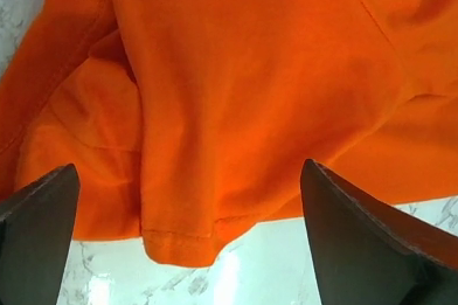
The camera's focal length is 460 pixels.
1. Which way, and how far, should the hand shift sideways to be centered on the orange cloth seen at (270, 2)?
Approximately 3.5cm right.
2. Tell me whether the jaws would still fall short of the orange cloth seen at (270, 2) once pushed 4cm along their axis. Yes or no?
yes
